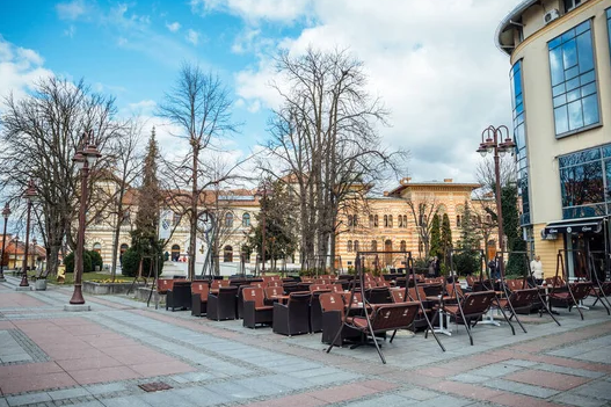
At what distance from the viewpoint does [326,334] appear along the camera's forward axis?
9376 millimetres

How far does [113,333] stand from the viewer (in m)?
10.7

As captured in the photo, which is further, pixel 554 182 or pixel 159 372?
pixel 554 182

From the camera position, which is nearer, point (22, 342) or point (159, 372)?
point (159, 372)

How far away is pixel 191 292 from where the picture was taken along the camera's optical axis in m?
15.1

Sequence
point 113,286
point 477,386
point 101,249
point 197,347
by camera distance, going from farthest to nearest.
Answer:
point 101,249
point 113,286
point 197,347
point 477,386

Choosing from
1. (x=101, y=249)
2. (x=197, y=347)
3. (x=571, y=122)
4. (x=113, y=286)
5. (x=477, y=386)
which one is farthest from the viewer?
(x=101, y=249)

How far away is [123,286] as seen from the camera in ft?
78.1

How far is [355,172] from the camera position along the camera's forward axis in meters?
27.5

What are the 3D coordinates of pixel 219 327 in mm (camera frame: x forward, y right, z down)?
(12090, -2279, 3286)

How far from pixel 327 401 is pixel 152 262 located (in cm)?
3181

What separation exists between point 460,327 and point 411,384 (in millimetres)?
6084

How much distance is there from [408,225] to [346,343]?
69.6 m

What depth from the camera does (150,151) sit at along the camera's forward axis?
112ft

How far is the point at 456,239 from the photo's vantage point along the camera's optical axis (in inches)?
2898

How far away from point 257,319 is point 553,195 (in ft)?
81.0

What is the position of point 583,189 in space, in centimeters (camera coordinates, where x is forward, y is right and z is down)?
(2752, 1641, -83)

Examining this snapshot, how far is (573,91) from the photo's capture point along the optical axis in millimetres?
27894

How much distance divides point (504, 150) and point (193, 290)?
13539 millimetres

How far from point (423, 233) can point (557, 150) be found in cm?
2108

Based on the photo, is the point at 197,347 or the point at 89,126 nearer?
the point at 197,347

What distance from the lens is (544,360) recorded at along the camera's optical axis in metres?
7.92

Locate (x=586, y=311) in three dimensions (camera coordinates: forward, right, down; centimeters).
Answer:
(1511, 905, 348)
